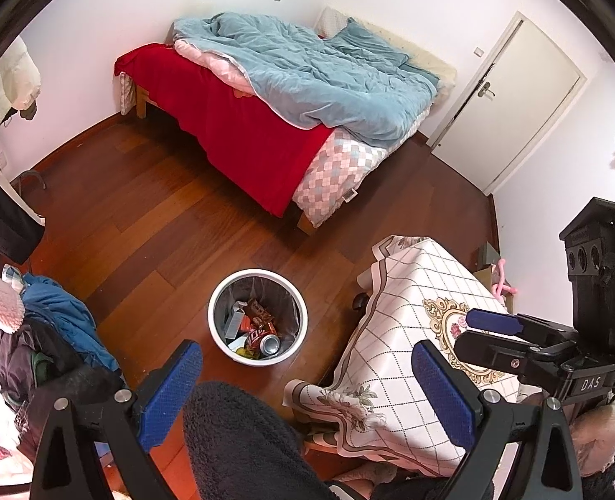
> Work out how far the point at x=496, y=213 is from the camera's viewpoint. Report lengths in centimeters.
195.4 centimeters.
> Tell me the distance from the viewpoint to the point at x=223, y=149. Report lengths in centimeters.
95.3 centimeters.
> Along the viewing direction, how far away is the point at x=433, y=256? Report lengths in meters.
0.672 meters.
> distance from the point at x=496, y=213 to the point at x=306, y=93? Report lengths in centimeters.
221.5 centimeters.
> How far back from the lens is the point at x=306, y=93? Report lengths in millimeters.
686 millimeters.
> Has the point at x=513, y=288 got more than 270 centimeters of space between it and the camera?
No.
